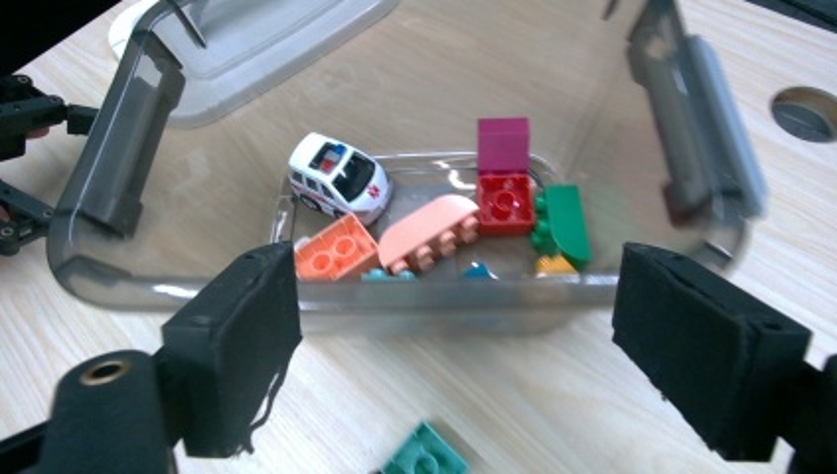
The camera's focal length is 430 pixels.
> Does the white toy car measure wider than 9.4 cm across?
no
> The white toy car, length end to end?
roughly 6.6 cm
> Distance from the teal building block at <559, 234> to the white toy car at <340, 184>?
roughly 13.1 cm
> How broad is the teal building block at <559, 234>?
roughly 2.7 cm
